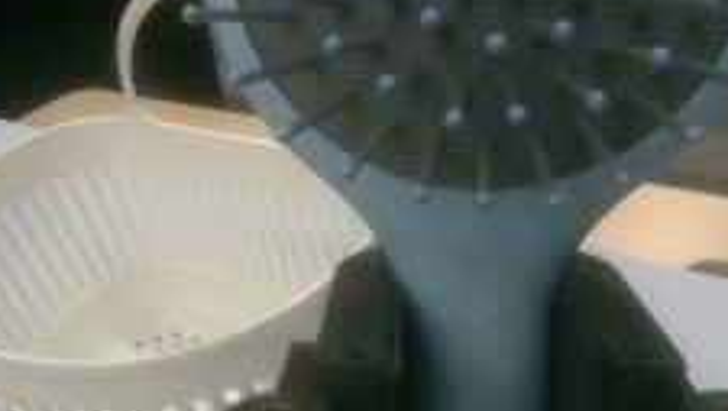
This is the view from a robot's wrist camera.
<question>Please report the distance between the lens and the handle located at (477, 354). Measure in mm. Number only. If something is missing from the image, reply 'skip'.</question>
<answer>87</answer>
